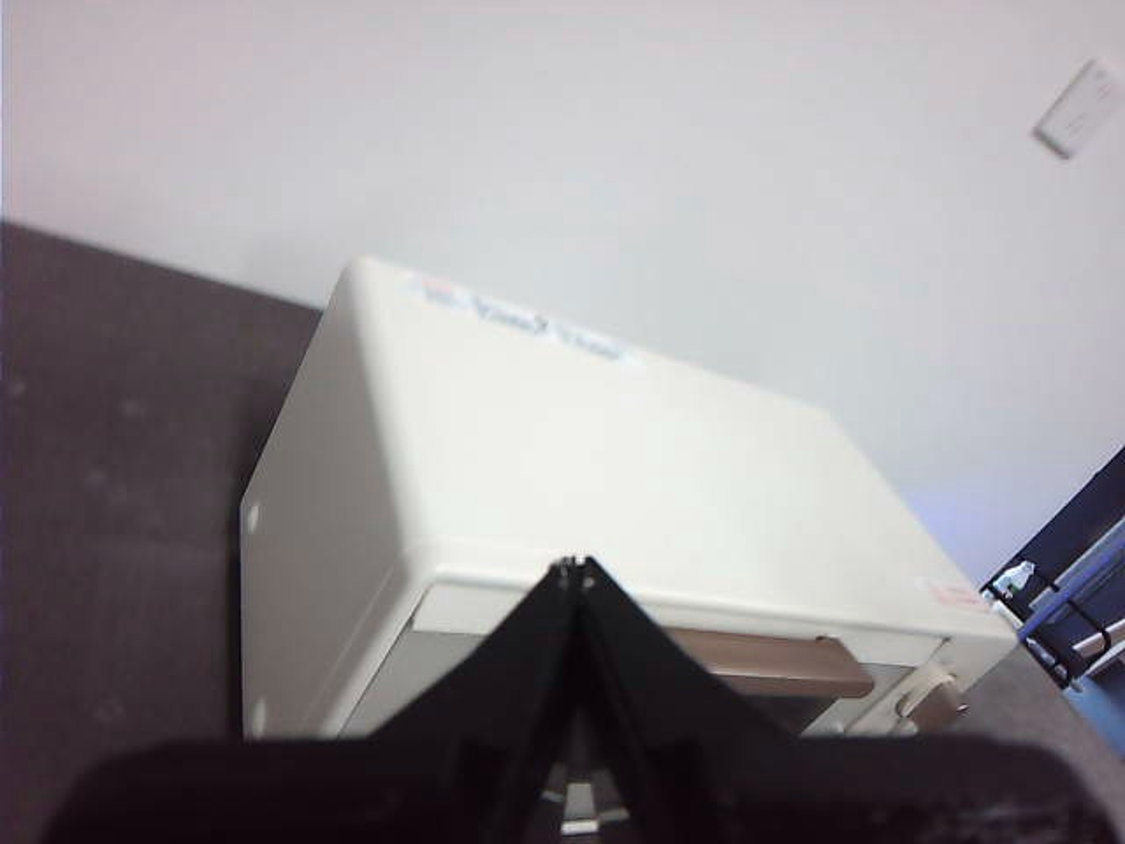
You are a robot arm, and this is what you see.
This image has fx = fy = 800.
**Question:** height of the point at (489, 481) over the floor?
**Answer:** Around 206 mm

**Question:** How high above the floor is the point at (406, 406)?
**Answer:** Around 205 mm

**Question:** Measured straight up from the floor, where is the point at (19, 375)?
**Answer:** Around 0 mm

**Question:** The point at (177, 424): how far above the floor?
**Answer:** Around 0 mm

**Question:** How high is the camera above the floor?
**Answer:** Around 371 mm

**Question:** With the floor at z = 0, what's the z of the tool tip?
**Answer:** Around 294 mm

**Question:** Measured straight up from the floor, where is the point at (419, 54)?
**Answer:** Around 245 mm

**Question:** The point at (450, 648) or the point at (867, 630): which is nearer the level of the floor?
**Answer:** The point at (450, 648)

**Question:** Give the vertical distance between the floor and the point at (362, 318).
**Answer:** Around 201 mm

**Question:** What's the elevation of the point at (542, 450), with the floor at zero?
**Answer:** Around 206 mm

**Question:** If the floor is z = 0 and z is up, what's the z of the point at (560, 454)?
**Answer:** Around 205 mm

